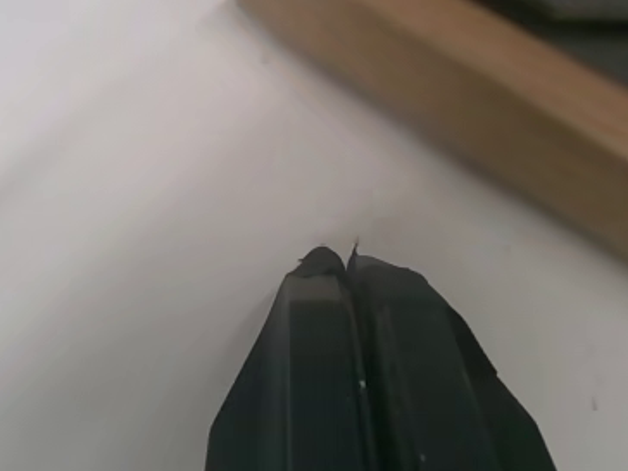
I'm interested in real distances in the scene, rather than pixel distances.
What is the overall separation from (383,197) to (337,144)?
0.01 metres

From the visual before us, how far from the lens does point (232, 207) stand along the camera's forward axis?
0.361 ft

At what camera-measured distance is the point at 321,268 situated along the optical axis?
88 mm

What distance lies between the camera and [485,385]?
2.65 inches

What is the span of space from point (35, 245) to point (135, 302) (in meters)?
0.02

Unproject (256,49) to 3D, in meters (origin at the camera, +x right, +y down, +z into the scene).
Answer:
(-0.010, -0.033, 0.120)

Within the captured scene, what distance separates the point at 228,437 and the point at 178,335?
37mm

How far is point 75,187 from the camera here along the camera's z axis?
0.364 feet

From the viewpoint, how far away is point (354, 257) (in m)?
0.08

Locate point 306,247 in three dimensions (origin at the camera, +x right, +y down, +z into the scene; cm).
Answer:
(-0.1, 0.2, 10.7)

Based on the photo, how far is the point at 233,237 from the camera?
0.355 ft

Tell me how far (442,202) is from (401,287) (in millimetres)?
32

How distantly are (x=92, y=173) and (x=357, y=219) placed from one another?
45mm

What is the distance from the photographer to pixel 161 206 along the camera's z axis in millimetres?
110

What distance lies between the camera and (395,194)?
0.357ft

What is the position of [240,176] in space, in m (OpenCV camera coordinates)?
(-0.012, -0.010, 0.112)

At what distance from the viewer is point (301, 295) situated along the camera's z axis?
0.260ft

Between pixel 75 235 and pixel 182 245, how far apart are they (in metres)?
0.02
